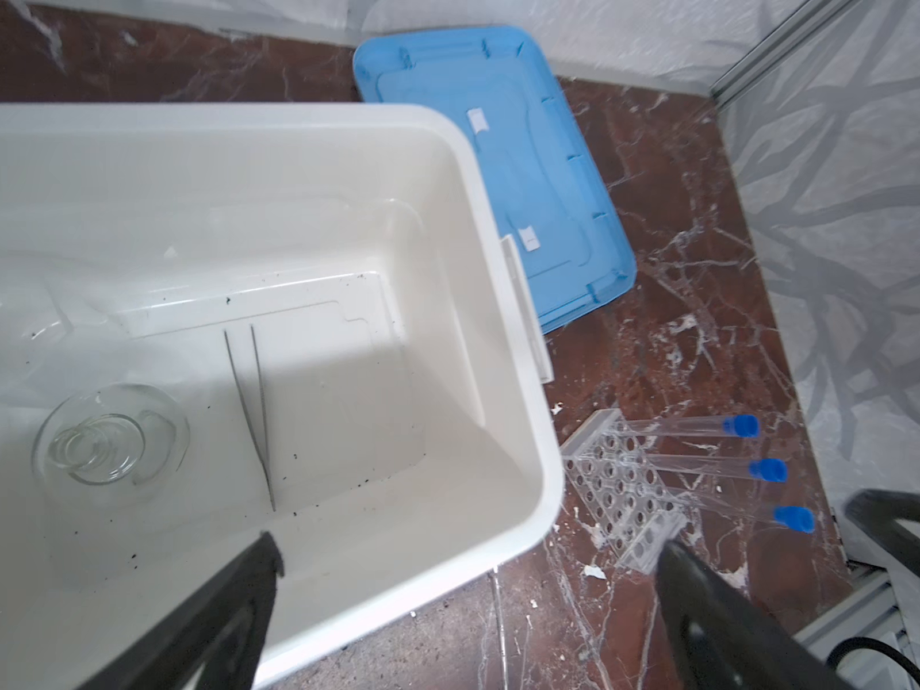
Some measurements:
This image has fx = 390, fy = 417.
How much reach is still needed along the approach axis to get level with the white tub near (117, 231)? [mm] 164
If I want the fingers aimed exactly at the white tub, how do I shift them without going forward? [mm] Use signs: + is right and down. (-195, -43)
